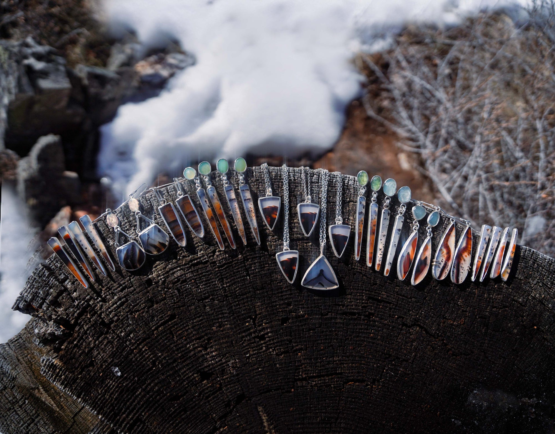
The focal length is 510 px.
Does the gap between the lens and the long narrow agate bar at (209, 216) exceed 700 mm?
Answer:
No
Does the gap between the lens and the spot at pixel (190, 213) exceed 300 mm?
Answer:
Yes
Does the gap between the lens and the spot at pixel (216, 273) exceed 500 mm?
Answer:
No
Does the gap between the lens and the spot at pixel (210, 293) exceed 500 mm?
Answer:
No
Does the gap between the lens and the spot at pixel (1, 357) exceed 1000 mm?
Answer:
No
